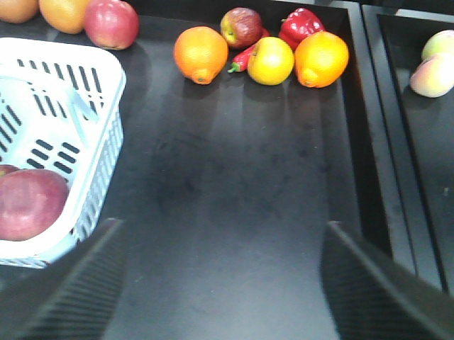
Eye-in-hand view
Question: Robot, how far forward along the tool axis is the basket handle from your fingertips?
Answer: 9.1 inches

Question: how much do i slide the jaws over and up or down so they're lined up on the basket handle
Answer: left 6.0 inches, up 0.3 inches

